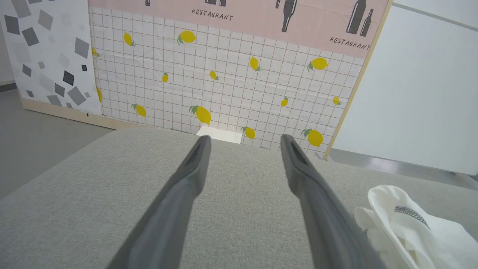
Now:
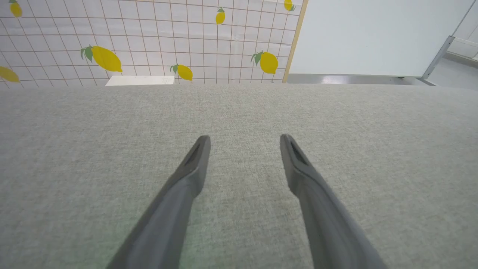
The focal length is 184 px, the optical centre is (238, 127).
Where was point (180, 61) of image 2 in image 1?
[249, 125]
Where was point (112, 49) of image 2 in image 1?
[209, 109]
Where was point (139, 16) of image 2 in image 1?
[232, 94]
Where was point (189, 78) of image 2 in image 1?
[252, 137]
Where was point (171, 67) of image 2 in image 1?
[242, 127]
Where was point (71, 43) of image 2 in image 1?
[187, 101]
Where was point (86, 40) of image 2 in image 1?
[195, 102]
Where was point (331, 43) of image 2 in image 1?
[374, 130]
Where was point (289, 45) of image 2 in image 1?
[333, 128]
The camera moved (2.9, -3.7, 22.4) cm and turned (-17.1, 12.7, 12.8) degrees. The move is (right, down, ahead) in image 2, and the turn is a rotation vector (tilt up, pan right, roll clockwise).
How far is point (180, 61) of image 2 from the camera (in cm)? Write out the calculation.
Same point in image 1: (249, 125)
Lens distortion: small
Without the rotation = (249, 125) rotated by (17.1, -12.7, -12.8) degrees = (200, 70)
Shift in x = 200 - 180 = 20 px
Pixels from centre = 200 - 238 = -38 px
Depth = (focal length * move right - pixels from centre * move ahead) / shift = (184 * 2.9 - (-38) * 22.4) / 20 = (533.6 - (-851.2)) / 20 = 1384.8 / 20 = 69.2 cm
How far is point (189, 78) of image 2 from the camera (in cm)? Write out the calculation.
Same point in image 1: (252, 137)
Lens distortion: small
Without the rotation = (252, 137) rotated by (17.1, -12.7, -12.8) degrees = (206, 82)
Shift in x = 206 - 189 = 17 px
Pixels from centre = 206 - 238 = -32 px
Depth = (focal length * move right - pixels from centre * move ahead) / shift = (184 * 2.9 - (-32) * 22.4) / 17 = (533.6 - (-716.8)) / 17 = 1250.4 / 17 = 73.6 cm
